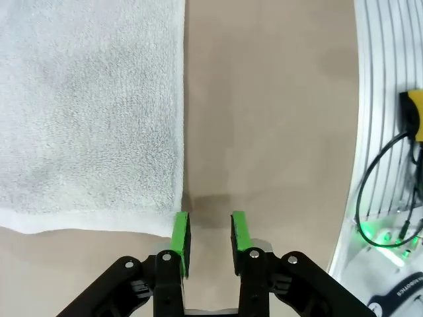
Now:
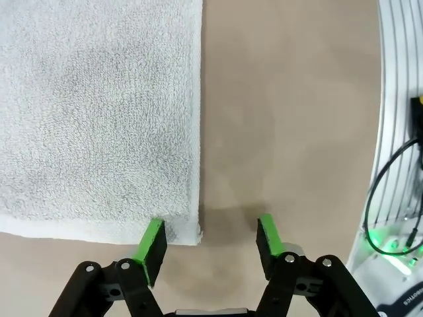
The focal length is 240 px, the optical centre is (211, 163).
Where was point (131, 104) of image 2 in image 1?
[123, 106]
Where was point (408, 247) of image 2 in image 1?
[401, 239]
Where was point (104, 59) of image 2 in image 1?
[99, 68]
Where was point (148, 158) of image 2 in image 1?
[138, 155]
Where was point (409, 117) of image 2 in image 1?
[398, 111]
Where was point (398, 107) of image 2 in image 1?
[386, 102]
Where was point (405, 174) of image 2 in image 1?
[396, 168]
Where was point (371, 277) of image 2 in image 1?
[364, 269]
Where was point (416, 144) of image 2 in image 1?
[406, 138]
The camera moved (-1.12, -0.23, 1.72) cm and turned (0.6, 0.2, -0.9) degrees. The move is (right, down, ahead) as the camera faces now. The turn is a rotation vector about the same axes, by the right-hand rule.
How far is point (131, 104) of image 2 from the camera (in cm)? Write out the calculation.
Match in image 1: (123, 106)
Lens distortion: too large to triangulate
Depth by eye ≈ 12.7 cm
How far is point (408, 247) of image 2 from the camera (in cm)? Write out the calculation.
Match in image 1: (401, 239)
Lens distortion: too large to triangulate
Depth by eye ≈ 30.2 cm
